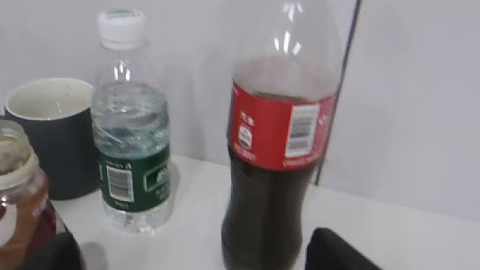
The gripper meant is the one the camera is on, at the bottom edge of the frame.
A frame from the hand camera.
The cup at pixel (49, 107) — how far ahead of the fingertips along the approach axis?
1. 30.2 centimetres 2. 3.3 centimetres 3. 6.9 centimetres 4. 14.5 centimetres

1.

which way to nudge the arm for the bottle at pixel (130, 106), left or right
1. left 2. right

1.

how far is the bottle at pixel (130, 106) in front of gripper along the direction its pointing
1. 9.9 centimetres 2. 19.8 centimetres

2.

State the lateral offset of the cup at pixel (49, 107) with respect to the gripper tips.
1. 13.1 centimetres to the right 2. 13.1 centimetres to the left

2.

